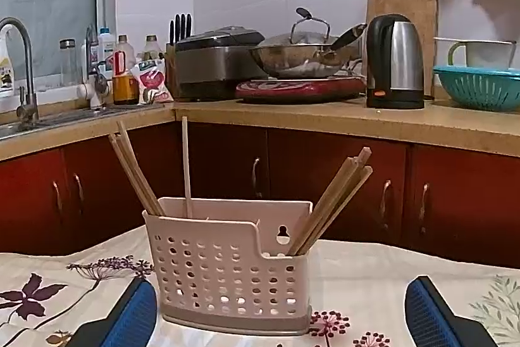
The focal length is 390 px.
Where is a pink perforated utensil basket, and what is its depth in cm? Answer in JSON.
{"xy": [223, 270], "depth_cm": 41.6}
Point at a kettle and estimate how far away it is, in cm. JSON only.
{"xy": [395, 78], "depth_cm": 86.6}
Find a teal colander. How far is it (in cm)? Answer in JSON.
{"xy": [490, 89], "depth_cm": 84.4}
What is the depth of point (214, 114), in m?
1.037
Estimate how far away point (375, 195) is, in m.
0.789
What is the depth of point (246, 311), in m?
0.428
